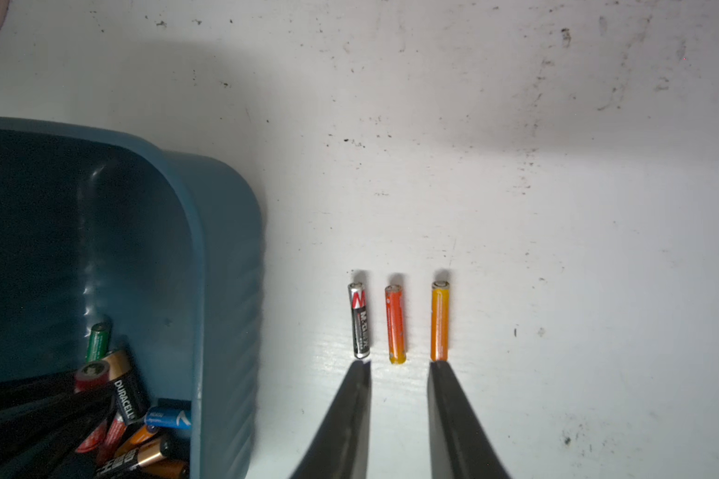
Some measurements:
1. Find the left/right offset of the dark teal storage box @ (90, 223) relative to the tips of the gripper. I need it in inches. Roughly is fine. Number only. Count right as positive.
-8
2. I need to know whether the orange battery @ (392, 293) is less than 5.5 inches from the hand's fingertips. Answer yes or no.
yes
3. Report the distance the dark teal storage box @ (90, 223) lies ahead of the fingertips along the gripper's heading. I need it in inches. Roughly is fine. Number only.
5
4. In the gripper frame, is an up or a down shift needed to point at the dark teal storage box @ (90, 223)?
down
